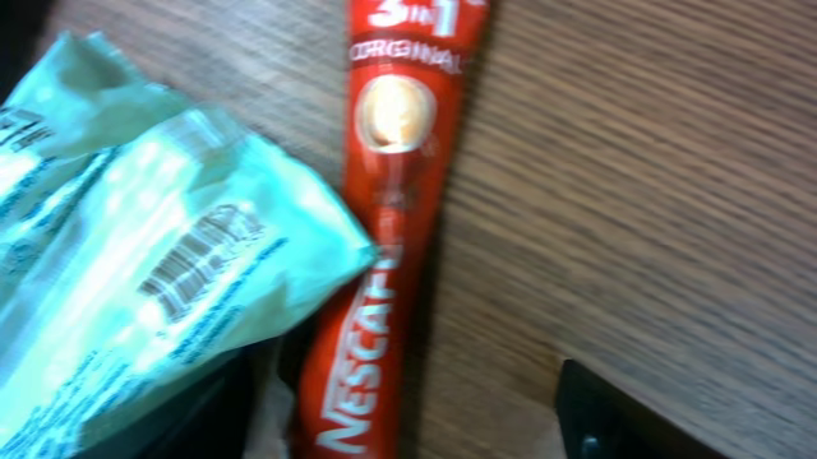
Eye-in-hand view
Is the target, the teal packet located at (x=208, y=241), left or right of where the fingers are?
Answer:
left
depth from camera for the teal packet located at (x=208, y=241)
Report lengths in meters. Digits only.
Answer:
0.076
